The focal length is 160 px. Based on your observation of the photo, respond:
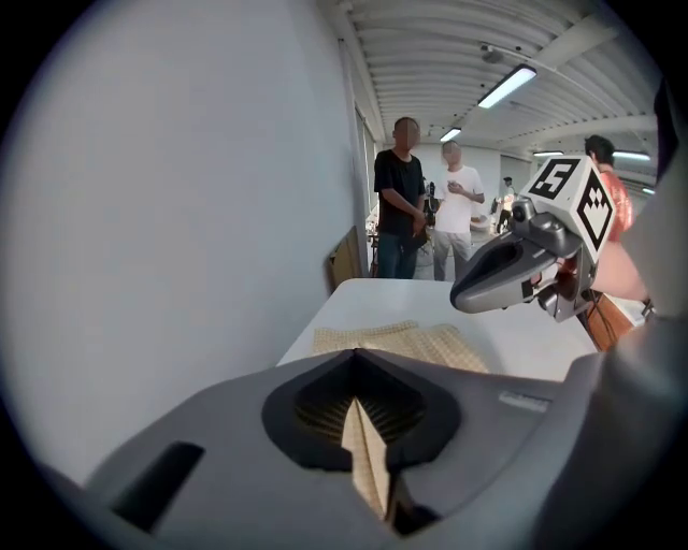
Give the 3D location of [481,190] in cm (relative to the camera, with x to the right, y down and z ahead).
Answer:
(121.4, -76.0, 113.4)

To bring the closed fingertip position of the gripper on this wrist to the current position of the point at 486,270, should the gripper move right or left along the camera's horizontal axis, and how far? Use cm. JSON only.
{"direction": "right", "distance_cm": 15.3}

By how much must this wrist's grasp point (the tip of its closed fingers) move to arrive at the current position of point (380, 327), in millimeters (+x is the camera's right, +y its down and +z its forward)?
(52, 46, 180)

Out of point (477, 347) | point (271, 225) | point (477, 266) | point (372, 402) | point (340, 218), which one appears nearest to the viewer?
point (372, 402)

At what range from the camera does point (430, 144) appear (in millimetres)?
3230

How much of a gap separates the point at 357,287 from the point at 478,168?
5261 millimetres

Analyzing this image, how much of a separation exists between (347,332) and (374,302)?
99 mm

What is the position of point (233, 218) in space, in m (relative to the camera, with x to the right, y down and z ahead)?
(-0.221, -0.107, 0.267)

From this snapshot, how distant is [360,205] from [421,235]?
0.622m

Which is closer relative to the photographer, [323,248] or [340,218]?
[323,248]

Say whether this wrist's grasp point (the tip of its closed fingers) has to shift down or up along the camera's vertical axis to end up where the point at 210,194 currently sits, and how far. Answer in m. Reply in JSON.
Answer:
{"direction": "up", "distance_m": 0.189}

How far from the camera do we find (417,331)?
0.265 meters

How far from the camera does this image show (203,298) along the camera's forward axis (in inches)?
8.45

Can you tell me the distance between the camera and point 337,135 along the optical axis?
772 mm

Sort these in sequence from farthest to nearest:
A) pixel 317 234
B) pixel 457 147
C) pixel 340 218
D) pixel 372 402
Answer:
pixel 457 147 → pixel 340 218 → pixel 317 234 → pixel 372 402

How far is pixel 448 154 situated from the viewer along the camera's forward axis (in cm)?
110.3

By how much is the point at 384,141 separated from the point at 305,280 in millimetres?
4633

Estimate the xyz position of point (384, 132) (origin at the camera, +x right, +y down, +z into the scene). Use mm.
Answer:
(867, -3376, 3093)

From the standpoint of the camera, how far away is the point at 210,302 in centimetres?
22.6

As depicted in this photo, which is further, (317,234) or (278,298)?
(317,234)

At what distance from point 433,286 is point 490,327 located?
0.163 metres

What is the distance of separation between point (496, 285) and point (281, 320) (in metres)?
0.453

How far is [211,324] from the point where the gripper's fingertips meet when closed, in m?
0.271

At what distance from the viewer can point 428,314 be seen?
0.983 feet

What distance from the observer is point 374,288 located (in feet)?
1.323

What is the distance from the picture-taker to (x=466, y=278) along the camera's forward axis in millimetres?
160
